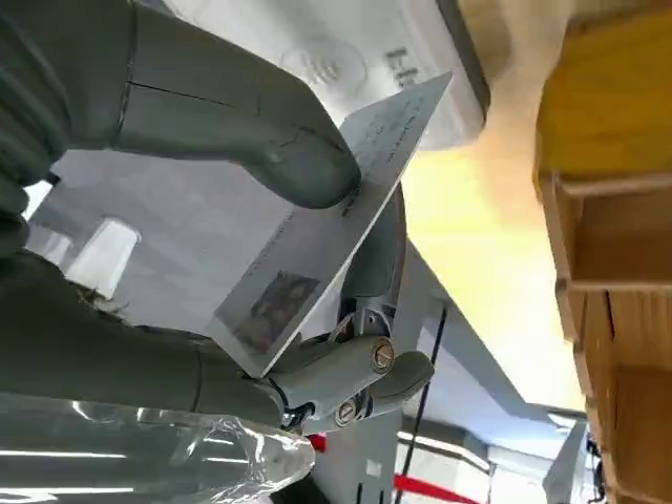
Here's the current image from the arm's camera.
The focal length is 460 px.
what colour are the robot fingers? They're dark grey.
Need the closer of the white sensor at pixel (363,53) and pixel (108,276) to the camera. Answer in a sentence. In the comparison between the white sensor at pixel (363,53) and pixel (108,276), the closer to the camera is the white sensor at pixel (363,53).
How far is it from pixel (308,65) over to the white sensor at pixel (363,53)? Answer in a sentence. The 3D distance between pixel (308,65) and the white sensor at pixel (363,53) comes to 2.3 centimetres.
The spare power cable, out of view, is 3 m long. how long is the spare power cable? 3 m
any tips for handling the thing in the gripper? Pinch it lightly and keep it flat, since it's thin and could bend or slip.
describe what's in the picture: A dark grey robot hand pinches a thin card with a small photo on it, next to a white device with a contactless symbol, with wooden compartments at the right.
